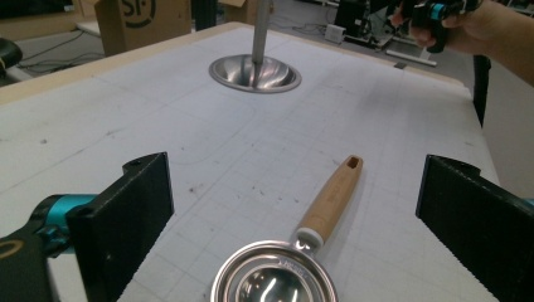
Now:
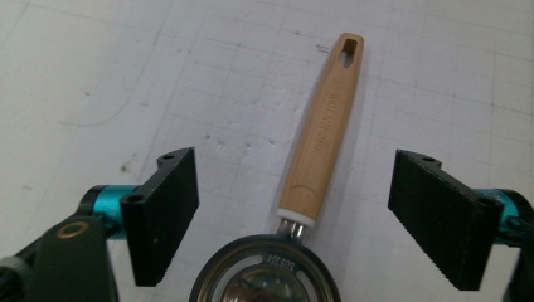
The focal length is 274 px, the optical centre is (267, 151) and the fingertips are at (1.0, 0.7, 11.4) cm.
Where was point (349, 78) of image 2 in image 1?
[353, 174]
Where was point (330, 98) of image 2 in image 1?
[340, 179]
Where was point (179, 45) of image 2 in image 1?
[247, 141]
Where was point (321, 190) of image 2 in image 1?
[330, 223]
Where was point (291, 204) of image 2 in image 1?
[309, 224]
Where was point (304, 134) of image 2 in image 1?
[321, 192]
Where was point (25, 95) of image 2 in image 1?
[144, 140]
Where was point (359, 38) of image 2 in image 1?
[360, 159]
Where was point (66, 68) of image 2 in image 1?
[174, 135]
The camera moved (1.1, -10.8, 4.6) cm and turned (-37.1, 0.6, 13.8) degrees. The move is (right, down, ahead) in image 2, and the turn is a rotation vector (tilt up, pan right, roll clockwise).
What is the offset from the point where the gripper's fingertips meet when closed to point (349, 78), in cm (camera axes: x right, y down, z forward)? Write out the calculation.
Same point in image 1: (353, 174)
Lens distortion: small
With the camera's turn undone = (353, 174) rotated by (37.1, -0.6, -13.8) degrees = (346, -48)
Disparity in y = -48 - 78 = -126 px
Pixels from centre = -48 - 151 = -199 px
Depth = (focal length × move down - pixels from centre × move ahead) / disparity = (274 × (-10.8) - (-199) × 4.6) / (-126) = (-2959.2 - (-915.4)) / (-126) = -2043.8 / (-126) = 16.2 cm
Right of the camera = (x - centre x) × depth / focal length = (349 - 267) × 16.2 / 274 = 4.8 cm
Down from the camera = (y - centre y) × depth / focal length = (78 - 151) × 16.2 / 274 = -4.3 cm
From the fingertips = (right, down, depth) - fingertips = (4.8, -4.3, 16.2) - (1.0, 0.7, 11.4) = (3.8, -5.0, 4.8) cm
Between the fingers? no
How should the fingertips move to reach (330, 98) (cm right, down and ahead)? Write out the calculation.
Same point in image 1: (340, 179)
Lens distortion: small
With the camera's turn undone = (340, 179) rotated by (37.1, -0.6, -13.8) degrees = (331, -37)
Disparity in y = -37 - 98 = -135 px
Pixels from centre = -37 - 151 = -188 px
Depth = (focal length × move down - pixels from centre × move ahead) / disparity = (274 × (-10.8) - (-188) × 4.6) / (-135) = (-2959.2 - (-864.8)) / (-135) = -2094.4 / (-135) = 15.5 cm
Right of the camera = (x - centre x) × depth / focal length = (330 - 267) × 15.5 / 274 = 3.6 cm
Down from the camera = (y - centre y) × depth / focal length = (98 - 151) × 15.5 / 274 = -3.0 cm
From the fingertips = (right, down, depth) - fingertips = (3.6, -3.0, 15.5) - (1.0, 0.7, 11.4) = (2.6, -3.7, 4.1) cm
Between the fingers? no
